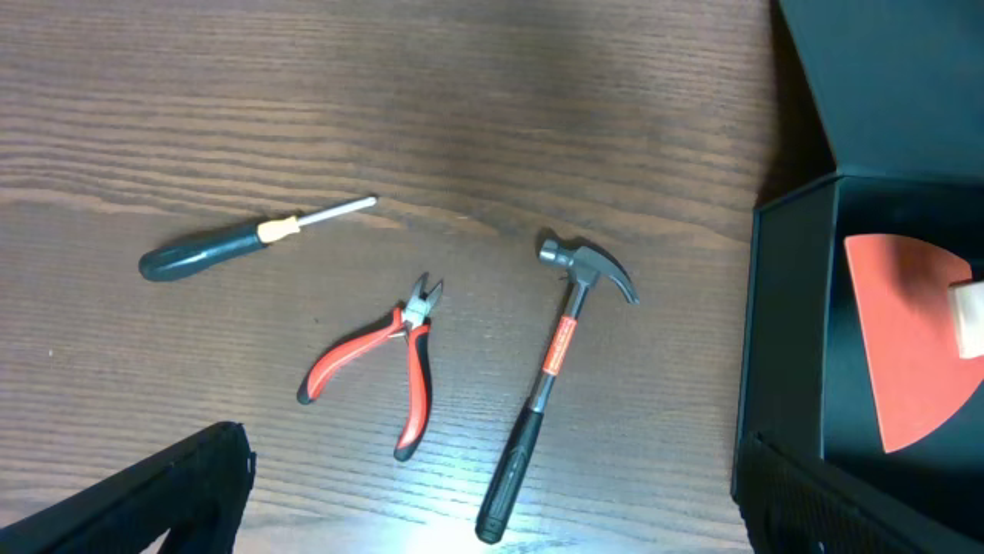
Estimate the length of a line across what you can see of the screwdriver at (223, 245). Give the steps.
Actual span ≈ 14.9 cm
Edges: (140, 273), (374, 195)
Span in the image = √((374 - 140)² + (273 - 195)²) = 247 px
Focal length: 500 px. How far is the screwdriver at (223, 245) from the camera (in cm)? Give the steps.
Depth = focal length · actual span / span in the image = 500 · 14.9 / 247 = 30.2 cm
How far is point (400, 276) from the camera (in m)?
0.32
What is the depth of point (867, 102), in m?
0.26
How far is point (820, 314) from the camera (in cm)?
24.0
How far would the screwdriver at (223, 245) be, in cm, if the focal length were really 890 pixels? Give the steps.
Depth = focal length · actual span / span in the image = 890 · 14.9 / 247 = 53.7 cm
